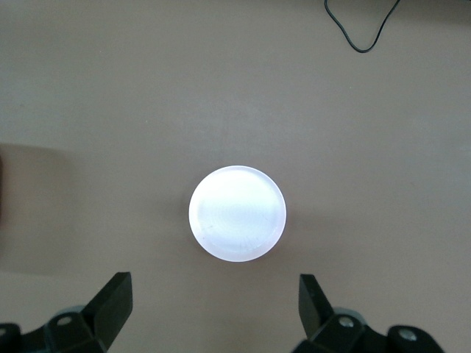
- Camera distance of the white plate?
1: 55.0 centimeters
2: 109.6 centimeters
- 1
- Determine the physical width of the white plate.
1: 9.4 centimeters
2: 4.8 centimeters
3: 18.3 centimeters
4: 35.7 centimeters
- 3
